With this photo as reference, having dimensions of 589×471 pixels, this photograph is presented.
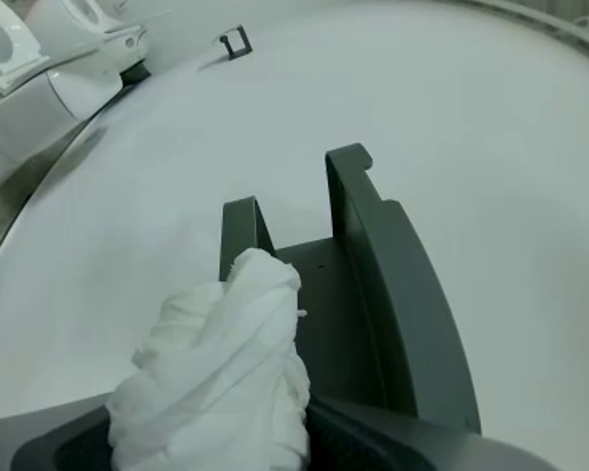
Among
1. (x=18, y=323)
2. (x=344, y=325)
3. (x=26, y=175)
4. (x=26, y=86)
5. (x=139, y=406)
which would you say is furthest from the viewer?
(x=26, y=175)

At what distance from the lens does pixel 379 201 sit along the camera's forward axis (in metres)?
0.127

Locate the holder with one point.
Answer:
(378, 282)

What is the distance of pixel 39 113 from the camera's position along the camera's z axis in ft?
1.381

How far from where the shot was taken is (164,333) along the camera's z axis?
6.8 centimetres

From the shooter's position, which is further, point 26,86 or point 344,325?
point 26,86

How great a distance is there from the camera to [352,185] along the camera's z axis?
137 millimetres

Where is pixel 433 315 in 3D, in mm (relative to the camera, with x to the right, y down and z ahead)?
(53, 28, 87)

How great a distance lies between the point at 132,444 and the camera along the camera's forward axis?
0.042 metres

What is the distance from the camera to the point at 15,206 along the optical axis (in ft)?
1.948

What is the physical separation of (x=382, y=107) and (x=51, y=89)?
31.39 inches

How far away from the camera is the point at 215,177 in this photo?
1.100 feet

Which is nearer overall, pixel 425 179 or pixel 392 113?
pixel 425 179

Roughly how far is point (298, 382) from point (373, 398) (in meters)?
0.099

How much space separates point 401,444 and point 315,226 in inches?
8.12

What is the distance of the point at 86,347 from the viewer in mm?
184

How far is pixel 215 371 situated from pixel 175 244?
0.238 metres

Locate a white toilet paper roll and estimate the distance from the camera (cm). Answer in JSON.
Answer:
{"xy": [217, 416], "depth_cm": 5.3}

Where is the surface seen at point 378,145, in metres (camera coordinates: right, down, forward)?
(0.105, -0.110, 0.302)
